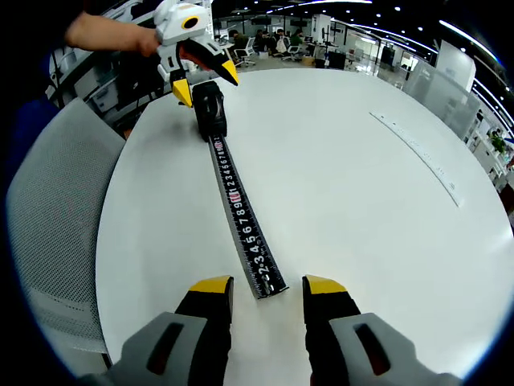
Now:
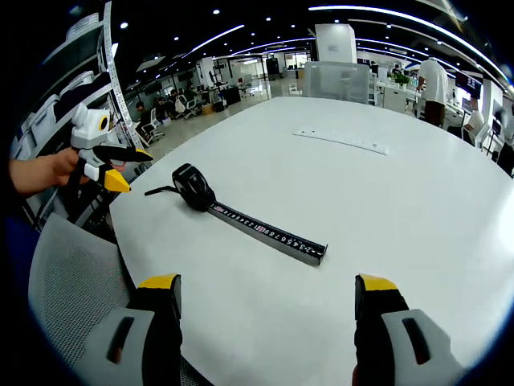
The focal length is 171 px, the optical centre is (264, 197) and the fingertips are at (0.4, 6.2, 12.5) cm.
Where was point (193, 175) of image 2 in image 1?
[210, 95]
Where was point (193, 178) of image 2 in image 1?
[205, 98]
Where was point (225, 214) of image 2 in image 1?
[218, 155]
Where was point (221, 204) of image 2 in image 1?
[224, 142]
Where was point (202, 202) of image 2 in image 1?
[206, 129]
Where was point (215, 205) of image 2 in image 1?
[219, 140]
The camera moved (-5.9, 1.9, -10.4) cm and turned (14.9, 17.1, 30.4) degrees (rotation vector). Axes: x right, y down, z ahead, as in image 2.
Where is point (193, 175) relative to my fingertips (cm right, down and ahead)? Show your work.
In image 1: (210, 95)
Lens distortion: too large to triangulate
Depth ≈ 29.9 cm
Right of the camera ≈ -13.3 cm
Down from the camera ≈ -4.1 cm
From the fingertips = (right, down, depth) - fingertips = (-13.3, -4.1, 29.9) - (0.4, 6.2, 12.5) = (-13.7, -10.3, 17.4) cm
Between the fingers? no
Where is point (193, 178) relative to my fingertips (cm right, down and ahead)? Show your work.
In image 1: (205, 98)
Lens distortion: too large to triangulate
Depth ≈ 29.9 cm
Right of the camera ≈ -13.1 cm
Down from the camera ≈ -3.4 cm
From the fingertips = (right, down, depth) - fingertips = (-13.1, -3.4, 29.9) - (0.4, 6.2, 12.5) = (-13.5, -9.6, 17.4) cm
Between the fingers? no
